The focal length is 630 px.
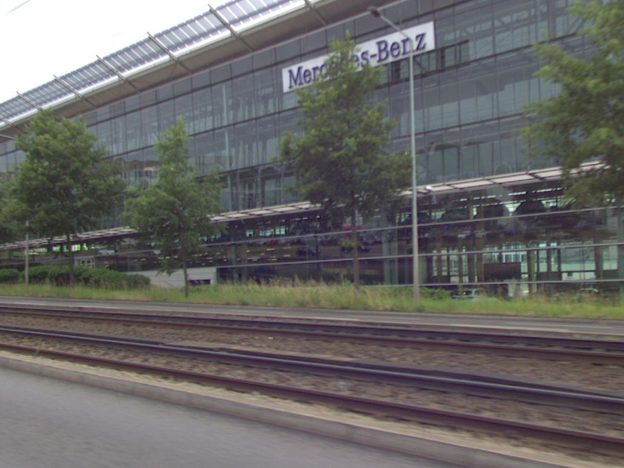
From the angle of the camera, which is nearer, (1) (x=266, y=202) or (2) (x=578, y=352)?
(2) (x=578, y=352)

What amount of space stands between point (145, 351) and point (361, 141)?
15.9 meters

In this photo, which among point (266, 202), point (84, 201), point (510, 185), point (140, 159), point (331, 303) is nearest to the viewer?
point (331, 303)

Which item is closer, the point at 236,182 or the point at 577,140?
the point at 577,140

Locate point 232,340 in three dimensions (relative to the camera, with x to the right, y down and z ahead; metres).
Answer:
(-1.56, 2.05, 12.53)

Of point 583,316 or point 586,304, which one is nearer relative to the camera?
point 583,316

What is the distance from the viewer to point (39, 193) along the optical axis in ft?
133

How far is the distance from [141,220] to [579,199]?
21315mm

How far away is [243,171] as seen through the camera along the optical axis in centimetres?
5086

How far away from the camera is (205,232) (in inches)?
1453

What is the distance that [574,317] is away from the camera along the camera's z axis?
20.8 metres

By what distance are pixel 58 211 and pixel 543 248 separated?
30972 mm

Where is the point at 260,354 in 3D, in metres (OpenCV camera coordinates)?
(-0.88, 2.02, 10.84)

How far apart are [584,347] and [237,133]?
46058 millimetres

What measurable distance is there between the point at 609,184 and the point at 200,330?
14.1m

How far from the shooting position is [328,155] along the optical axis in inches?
1037

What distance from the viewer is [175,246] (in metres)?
36.9

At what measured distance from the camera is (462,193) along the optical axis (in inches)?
1521

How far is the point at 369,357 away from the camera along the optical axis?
998cm

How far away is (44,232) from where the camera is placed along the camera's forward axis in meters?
42.1

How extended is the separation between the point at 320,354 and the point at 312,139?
53.2ft

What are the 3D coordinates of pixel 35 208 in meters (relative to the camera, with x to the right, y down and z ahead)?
(-18.86, -1.67, 43.98)

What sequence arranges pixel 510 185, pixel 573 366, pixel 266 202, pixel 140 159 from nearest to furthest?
pixel 573 366 → pixel 510 185 → pixel 266 202 → pixel 140 159
